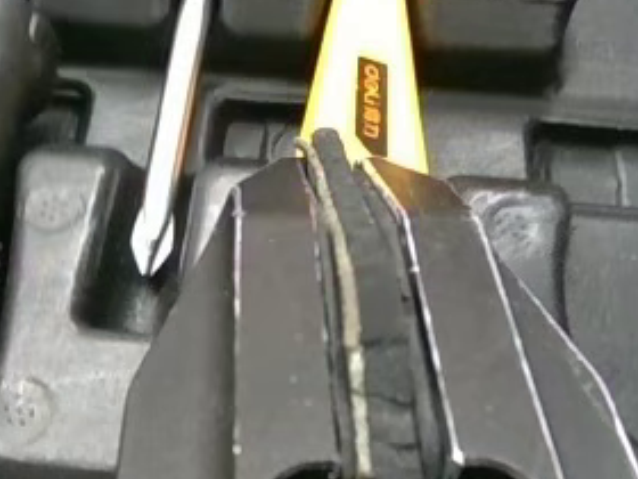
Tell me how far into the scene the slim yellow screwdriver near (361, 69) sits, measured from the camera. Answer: It's roughly 0.108 m from the lens.
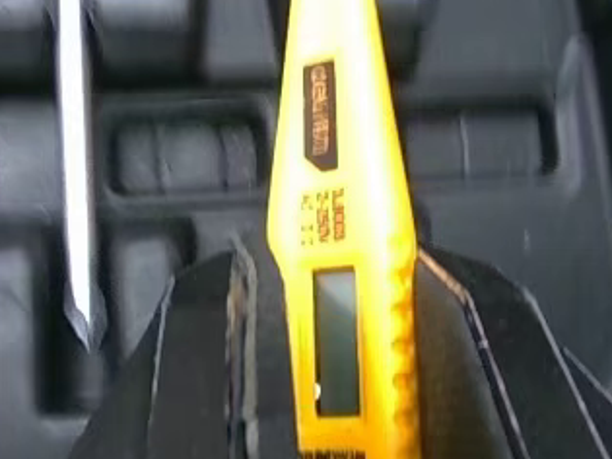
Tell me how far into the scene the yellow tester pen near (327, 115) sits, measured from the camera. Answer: It's roughly 0.101 m from the lens.
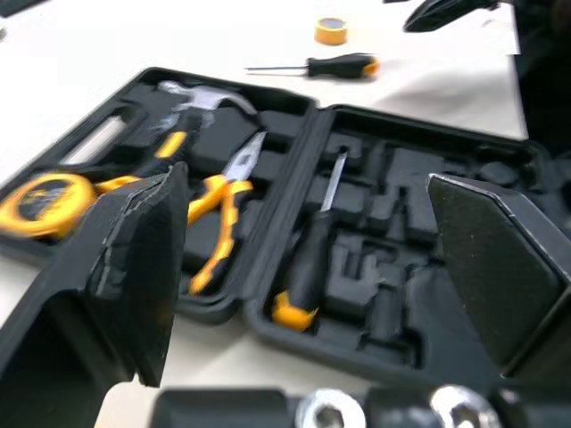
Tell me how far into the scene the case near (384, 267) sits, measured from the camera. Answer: It's roughly 0.235 m from the lens.
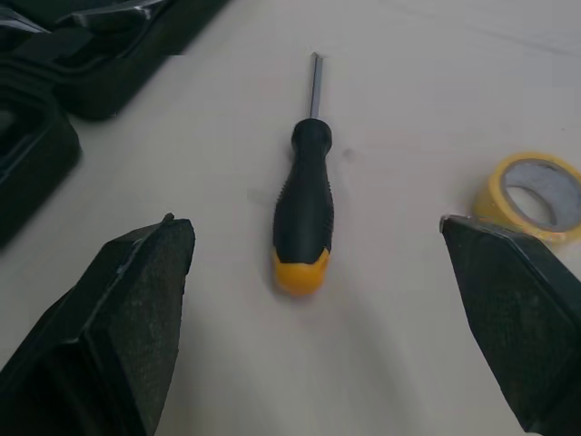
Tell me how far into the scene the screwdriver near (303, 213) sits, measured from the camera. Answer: It's roughly 0.152 m from the lens.
